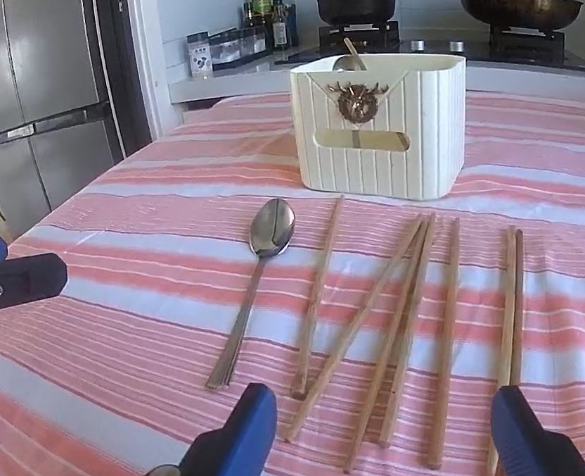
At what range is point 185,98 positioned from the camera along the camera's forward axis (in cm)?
100.6

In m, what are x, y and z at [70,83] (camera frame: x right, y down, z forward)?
(-0.634, -0.430, 1.039)

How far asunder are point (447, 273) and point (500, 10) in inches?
32.81

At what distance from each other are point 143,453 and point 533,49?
3.524 feet

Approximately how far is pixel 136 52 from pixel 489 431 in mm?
1015

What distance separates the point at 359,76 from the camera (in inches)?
14.35

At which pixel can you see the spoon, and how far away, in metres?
(271, 229), 0.363 metres

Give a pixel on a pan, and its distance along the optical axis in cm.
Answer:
(519, 3), 77.1 cm

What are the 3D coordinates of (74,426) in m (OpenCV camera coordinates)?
(-0.140, 0.108, 0.223)

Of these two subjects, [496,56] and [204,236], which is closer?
[204,236]

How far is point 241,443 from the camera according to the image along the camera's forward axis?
8.8cm

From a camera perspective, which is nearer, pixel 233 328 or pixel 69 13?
pixel 233 328

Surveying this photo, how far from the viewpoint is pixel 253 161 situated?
543 mm

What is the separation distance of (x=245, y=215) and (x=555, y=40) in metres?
0.89

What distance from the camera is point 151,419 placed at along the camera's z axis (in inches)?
8.80

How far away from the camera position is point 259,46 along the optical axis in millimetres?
1195

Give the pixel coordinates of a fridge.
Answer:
(31,70)

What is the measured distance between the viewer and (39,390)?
25.4cm

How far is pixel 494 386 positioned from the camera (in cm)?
20.3

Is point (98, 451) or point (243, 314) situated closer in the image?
point (98, 451)
